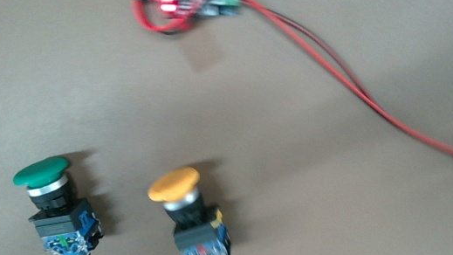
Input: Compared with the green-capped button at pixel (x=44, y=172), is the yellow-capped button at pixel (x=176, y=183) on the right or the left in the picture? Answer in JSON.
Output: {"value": "right"}
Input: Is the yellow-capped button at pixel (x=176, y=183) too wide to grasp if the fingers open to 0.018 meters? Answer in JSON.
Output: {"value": true}
